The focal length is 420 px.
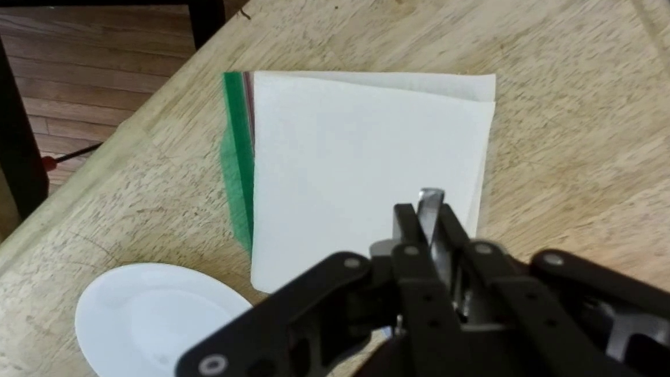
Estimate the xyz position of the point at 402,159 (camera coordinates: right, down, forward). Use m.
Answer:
(0.043, -0.018, 0.265)

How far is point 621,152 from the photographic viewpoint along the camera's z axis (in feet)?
0.82

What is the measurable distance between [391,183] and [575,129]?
114 mm

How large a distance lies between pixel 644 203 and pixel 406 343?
25.5 centimetres

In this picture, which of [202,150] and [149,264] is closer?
[202,150]

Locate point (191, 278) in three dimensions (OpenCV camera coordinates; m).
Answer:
(-0.107, 0.067, 0.319)

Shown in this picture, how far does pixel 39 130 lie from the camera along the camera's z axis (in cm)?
137.5

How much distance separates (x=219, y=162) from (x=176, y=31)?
1068 millimetres

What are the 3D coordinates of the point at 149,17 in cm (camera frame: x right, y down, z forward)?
(-51.6, -47.7, 119.0)

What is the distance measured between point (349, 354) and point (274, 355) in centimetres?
3.8

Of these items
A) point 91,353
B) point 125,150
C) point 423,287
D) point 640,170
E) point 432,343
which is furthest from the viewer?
point 91,353

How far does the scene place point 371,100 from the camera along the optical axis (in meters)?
0.25

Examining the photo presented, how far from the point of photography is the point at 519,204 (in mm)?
273

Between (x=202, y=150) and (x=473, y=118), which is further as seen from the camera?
(x=202, y=150)

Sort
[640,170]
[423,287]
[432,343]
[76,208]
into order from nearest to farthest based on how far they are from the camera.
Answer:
1. [432,343]
2. [423,287]
3. [640,170]
4. [76,208]

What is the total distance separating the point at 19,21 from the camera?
1.23 meters

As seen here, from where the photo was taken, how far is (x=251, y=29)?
252 mm

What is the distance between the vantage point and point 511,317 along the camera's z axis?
0.09 meters

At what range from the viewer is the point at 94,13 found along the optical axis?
3.932 feet

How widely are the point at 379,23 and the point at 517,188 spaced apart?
135 mm

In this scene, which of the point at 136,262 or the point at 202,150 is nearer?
the point at 202,150

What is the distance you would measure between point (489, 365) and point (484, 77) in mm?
192

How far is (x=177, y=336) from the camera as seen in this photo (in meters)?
0.35
